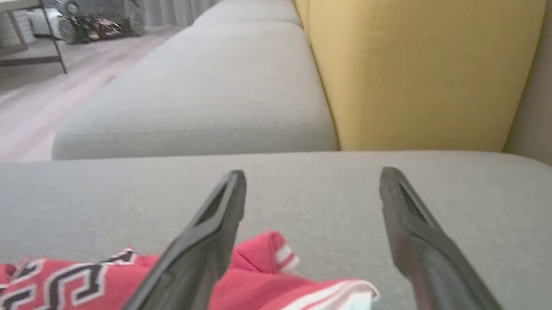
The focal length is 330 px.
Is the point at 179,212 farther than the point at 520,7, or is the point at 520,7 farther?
the point at 520,7

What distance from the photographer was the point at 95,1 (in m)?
3.062

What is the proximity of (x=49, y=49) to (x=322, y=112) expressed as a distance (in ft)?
9.956

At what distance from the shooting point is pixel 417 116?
55.5cm

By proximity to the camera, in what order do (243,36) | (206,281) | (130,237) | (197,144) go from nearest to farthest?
1. (206,281)
2. (130,237)
3. (197,144)
4. (243,36)

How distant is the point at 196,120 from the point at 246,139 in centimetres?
10.4

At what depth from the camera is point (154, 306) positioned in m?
0.067

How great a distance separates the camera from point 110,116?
679 millimetres

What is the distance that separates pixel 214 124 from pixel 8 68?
2528mm

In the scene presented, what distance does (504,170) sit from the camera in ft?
1.371

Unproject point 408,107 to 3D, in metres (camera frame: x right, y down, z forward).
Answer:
(0.225, -0.080, 0.549)

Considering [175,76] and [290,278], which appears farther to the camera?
[175,76]

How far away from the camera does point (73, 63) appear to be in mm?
2426

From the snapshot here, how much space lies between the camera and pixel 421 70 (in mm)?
513

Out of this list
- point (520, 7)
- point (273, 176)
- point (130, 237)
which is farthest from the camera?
point (520, 7)

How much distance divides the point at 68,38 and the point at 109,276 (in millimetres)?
3442

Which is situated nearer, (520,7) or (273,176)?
(273,176)

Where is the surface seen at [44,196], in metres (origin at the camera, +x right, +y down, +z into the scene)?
(-0.266, 0.048, 0.406)

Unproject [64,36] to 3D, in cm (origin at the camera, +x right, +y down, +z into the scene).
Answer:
(-181.7, -102.1, 300.9)

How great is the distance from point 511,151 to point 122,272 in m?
0.664

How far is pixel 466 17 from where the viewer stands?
0.470 meters

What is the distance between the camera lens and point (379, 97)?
55.1 cm

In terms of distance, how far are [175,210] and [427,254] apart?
1.044 feet
